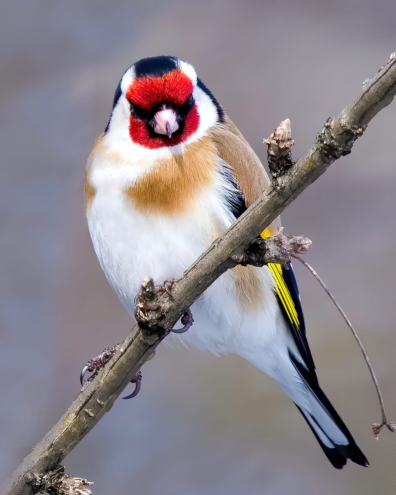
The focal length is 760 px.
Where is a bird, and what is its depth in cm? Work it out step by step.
Location: (183, 212)
Edge pixels: (120, 82), (337, 468)
Size in the image = √((337 - 120)² + (468 - 82)²) = 443 px
True size ≈ 13.0 cm
Distance = focal length · true size / size in the image = 760 · 13.0 / 443 = 22.3 cm
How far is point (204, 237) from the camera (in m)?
0.21
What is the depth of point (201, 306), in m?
0.23
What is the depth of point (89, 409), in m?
0.20
